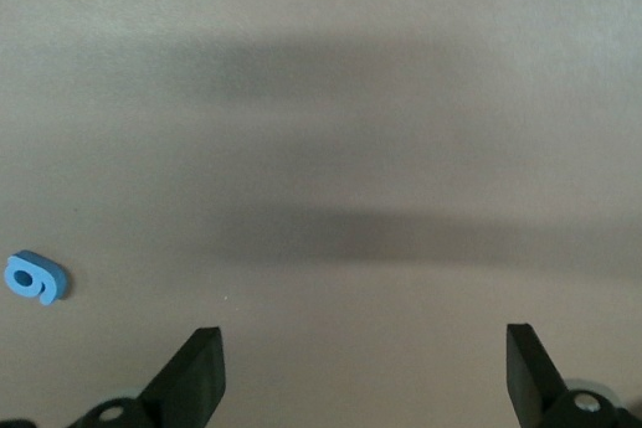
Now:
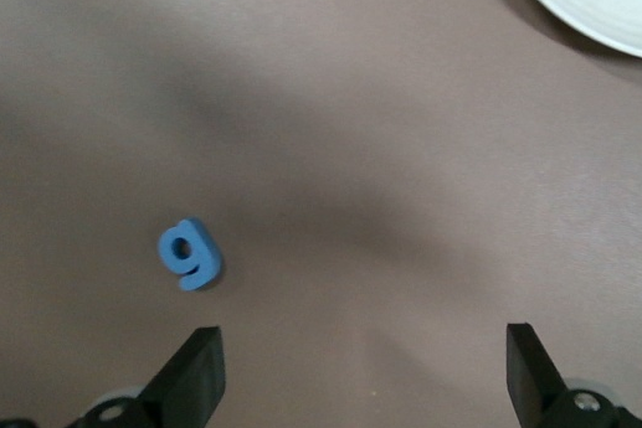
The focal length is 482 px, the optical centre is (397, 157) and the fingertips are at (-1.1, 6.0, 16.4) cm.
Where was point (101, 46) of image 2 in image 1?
out of view
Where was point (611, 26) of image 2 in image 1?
out of view
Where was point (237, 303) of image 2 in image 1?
[102, 298]
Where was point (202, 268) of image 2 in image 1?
[48, 284]
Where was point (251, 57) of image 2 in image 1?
out of view
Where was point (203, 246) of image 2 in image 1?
[37, 268]
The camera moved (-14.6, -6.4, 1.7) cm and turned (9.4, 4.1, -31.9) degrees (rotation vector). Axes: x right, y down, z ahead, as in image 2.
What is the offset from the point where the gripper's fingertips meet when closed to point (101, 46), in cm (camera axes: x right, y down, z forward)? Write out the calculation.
In image 1: out of view, so can't triangulate
Depth ≈ 25.2 cm
Right of the camera ≈ -15.7 cm
Down from the camera ≈ -5.9 cm
From the fingertips = (right, down, depth) - fingertips = (-15.7, -5.9, 25.2) - (-1.1, 6.0, 16.4) = (-14.6, -11.9, 8.8) cm
Between the fingers? no
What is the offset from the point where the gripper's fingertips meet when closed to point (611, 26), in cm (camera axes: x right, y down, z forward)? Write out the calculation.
In image 1: out of view, so can't triangulate
Depth ≈ 21.9 cm
Right of the camera = (x - centre x) × depth / focal length = (611 - 397) × 21.9 / 482 = 9.7 cm
Down from the camera = (y - centre y) × depth / focal length = (26 - 157) × 21.9 / 482 = -6.0 cm
From the fingertips = (right, down, depth) - fingertips = (9.7, -6.0, 21.9) - (-1.1, 6.0, 16.4) = (10.8, -12.0, 5.5) cm
Between the fingers? no
